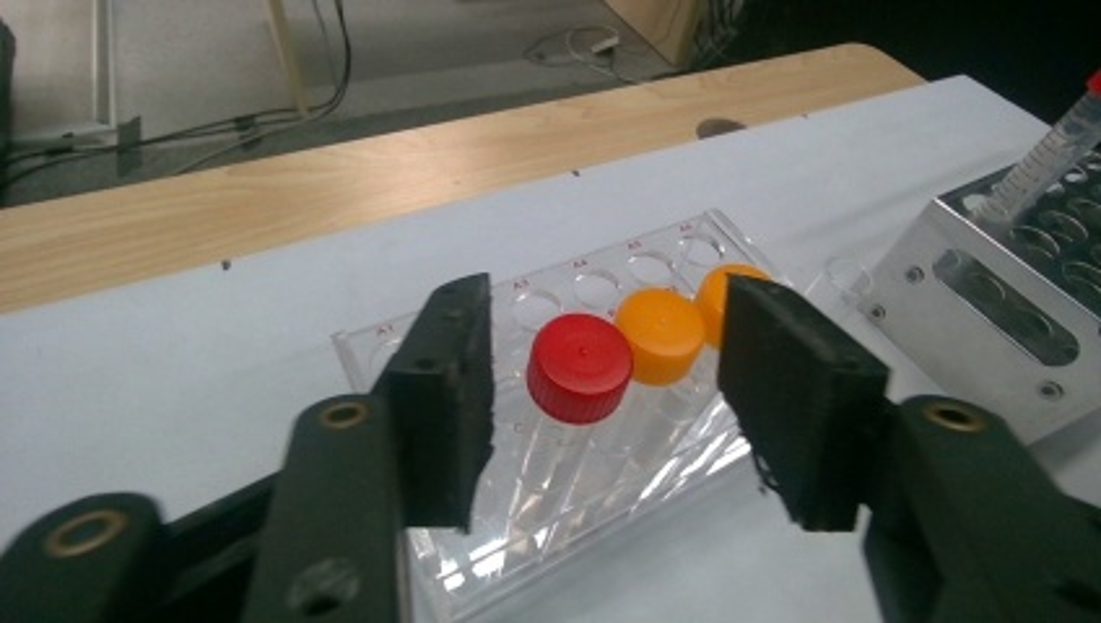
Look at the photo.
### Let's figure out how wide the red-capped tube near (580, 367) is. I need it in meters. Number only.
0.020

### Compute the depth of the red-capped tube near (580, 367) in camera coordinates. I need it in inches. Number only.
4.3

